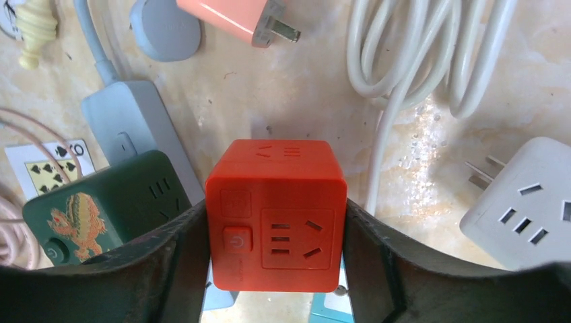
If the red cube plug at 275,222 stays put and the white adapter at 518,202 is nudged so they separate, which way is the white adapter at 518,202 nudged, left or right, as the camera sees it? right
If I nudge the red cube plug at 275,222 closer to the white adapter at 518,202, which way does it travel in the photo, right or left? right
